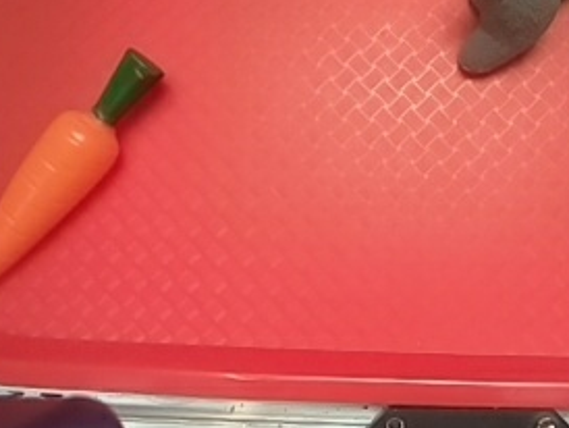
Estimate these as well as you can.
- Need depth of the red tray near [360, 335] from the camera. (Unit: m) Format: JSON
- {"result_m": 0.327}
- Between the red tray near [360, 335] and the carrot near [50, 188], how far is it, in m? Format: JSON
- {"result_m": 0.161}
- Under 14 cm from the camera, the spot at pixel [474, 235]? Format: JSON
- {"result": false}
